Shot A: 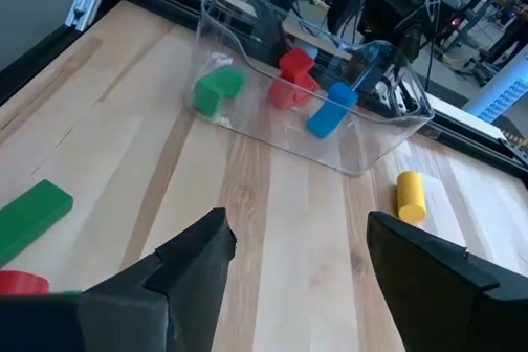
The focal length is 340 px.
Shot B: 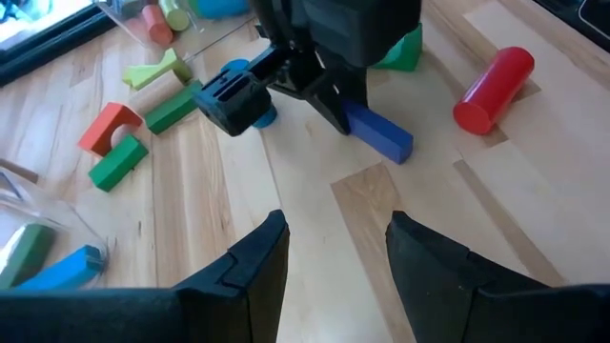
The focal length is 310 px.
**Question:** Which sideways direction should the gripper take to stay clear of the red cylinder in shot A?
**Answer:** right

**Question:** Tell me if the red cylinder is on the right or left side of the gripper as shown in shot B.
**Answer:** right

